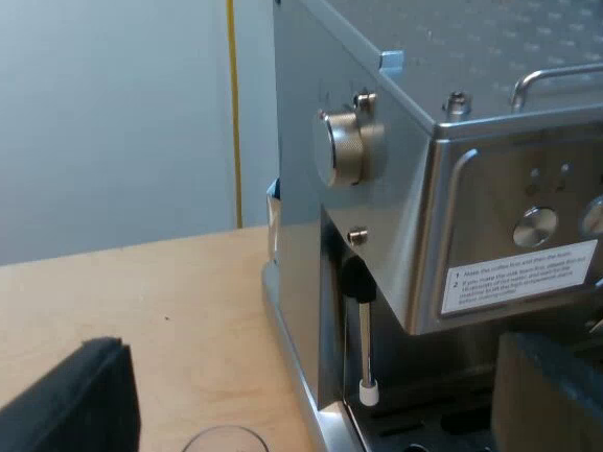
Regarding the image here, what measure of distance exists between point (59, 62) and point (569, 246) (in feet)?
3.013

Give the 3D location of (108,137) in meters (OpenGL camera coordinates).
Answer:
(-0.329, 0.151, -1.085)

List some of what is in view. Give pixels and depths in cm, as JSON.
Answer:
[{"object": "espresso machine", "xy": [459, 129], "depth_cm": 21.7}]

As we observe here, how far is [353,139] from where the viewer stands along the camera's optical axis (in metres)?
0.292

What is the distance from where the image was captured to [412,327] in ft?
0.890

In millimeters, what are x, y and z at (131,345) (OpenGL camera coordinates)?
(-153, -107, -570)

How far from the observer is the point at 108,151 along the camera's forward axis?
1100mm

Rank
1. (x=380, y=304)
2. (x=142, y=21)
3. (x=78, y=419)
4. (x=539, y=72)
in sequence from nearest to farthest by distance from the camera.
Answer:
(x=78, y=419), (x=539, y=72), (x=380, y=304), (x=142, y=21)

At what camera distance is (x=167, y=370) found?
546mm

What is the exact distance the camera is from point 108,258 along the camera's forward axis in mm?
673

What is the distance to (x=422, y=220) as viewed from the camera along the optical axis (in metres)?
0.242

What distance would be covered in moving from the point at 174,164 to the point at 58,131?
0.201m

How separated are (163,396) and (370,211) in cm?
30.8

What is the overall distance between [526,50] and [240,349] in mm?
381

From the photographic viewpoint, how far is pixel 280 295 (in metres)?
0.526

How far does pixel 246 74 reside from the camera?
1086 mm

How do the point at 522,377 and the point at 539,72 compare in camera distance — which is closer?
the point at 522,377

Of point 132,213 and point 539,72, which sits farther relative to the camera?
point 132,213
